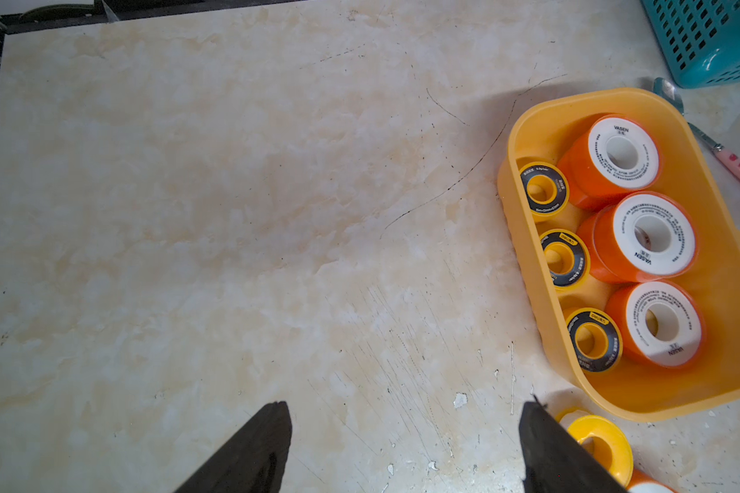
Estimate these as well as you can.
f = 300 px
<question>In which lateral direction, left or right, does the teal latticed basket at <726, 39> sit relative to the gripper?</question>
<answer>Right</answer>
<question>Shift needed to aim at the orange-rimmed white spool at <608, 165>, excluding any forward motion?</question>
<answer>7.2 inches right / 1.5 inches up</answer>
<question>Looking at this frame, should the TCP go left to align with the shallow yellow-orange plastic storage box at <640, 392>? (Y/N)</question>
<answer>N</answer>
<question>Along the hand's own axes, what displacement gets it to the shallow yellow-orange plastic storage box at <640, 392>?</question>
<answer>7.8 inches right / 4.5 inches down / 4.2 inches forward</answer>
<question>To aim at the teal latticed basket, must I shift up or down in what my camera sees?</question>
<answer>Up</answer>
